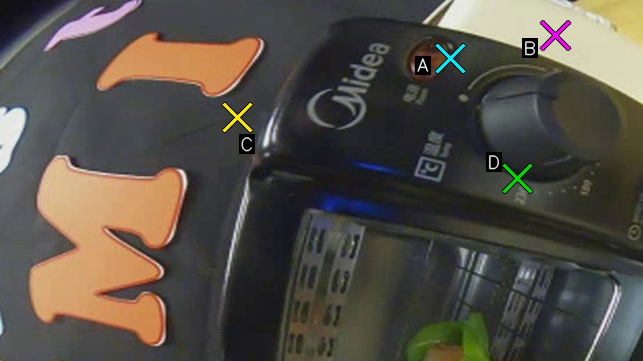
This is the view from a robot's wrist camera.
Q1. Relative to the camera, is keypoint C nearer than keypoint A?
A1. No.

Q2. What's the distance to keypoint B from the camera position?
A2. 184 millimetres.

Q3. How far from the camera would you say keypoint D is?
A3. 90 millimetres.

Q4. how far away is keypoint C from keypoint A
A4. 598 millimetres.

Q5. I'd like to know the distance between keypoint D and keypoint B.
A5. 161 millimetres.

